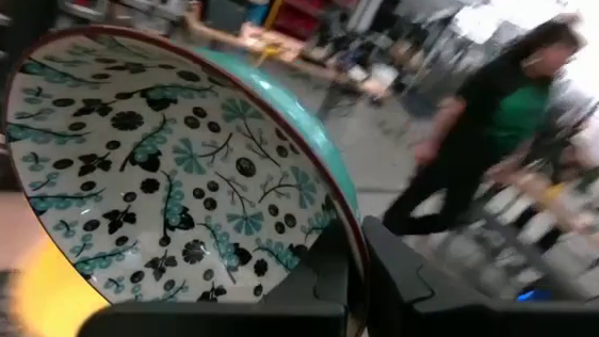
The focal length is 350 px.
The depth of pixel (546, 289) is 2.05 m.
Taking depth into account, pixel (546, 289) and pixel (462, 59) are 3.59 m apart.
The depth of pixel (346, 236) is 0.09 m.
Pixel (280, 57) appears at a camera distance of 2.73 m.
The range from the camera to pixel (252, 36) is 2.68 m.
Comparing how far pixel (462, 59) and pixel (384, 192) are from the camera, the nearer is pixel (384, 192).
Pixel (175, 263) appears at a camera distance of 0.15 m.
